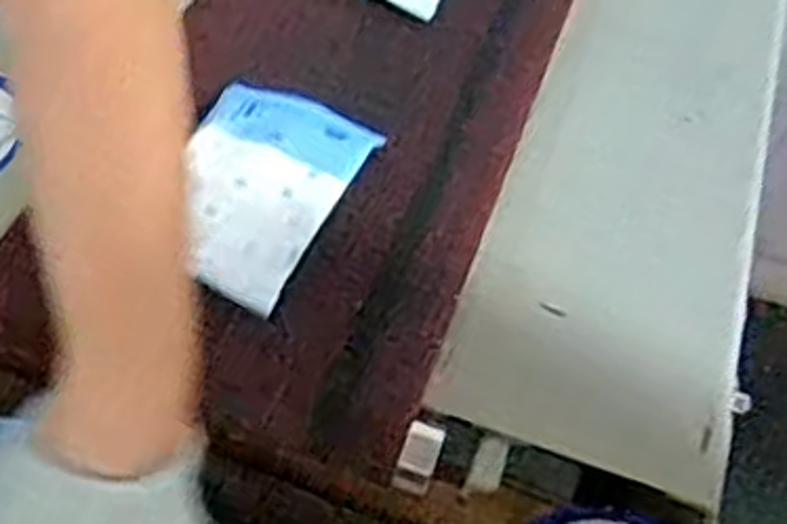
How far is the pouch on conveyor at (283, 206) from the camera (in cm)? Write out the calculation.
Edges: (318, 103), (199, 285)
Real size ≈ 10.4 cm
Size in the image = √((318 - 199)² + (285 - 103)²) = 217 px
Focal length ≈ 1210 px
Depth = focal length · real size / size in the image = 1210 · 10.4 / 217 = 58.0 cm
